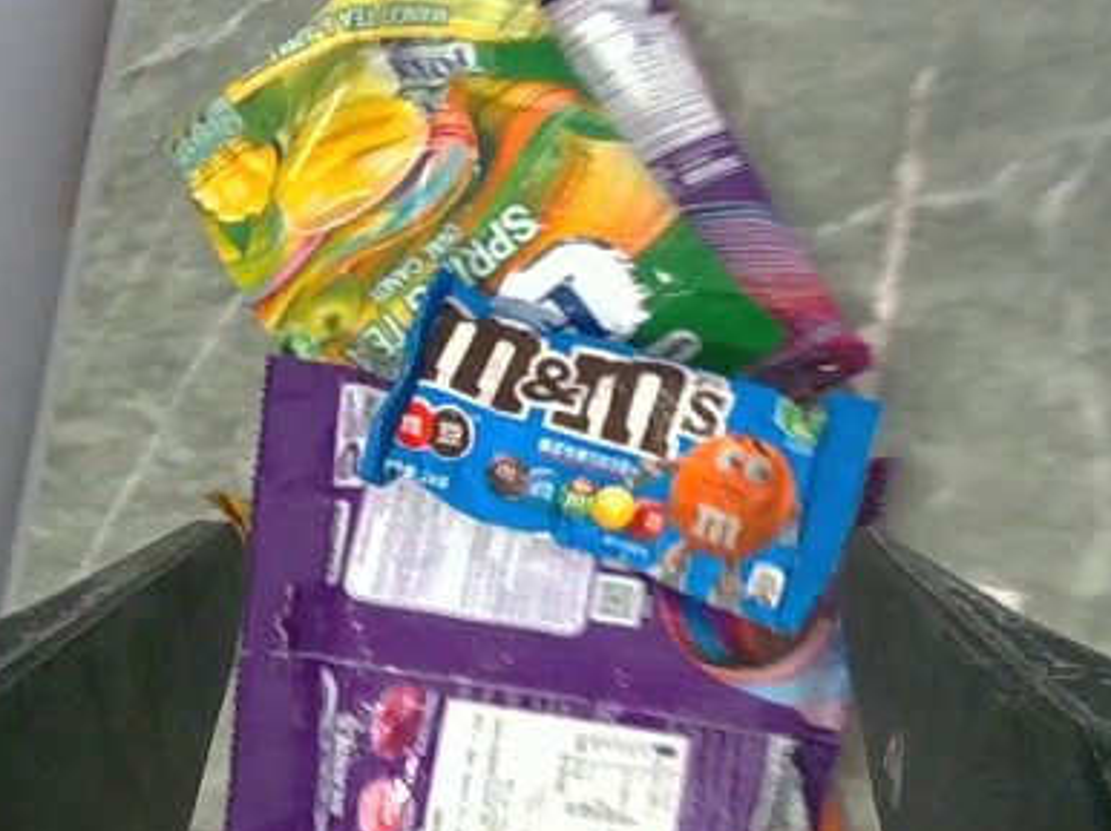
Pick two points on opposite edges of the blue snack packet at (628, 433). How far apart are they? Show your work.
Physical size ~ 5.3 cm
Edge pixels: (585, 550), (657, 356)
Size in the image = sqrt((657 - 585)**2 + (550 - 356)**2) = 207 px
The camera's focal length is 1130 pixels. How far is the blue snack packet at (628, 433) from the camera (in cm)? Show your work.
Depth = focal length * physical size / size in the image = 1130 * 5.3 / 207 = 28.9 cm
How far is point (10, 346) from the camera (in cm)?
41.9
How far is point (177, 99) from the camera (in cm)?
40.0
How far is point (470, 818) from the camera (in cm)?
27.1
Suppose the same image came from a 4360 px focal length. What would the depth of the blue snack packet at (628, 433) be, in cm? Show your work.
Depth = focal length * physical size / size in the image = 4360 * 5.3 / 207 = 111.6 cm
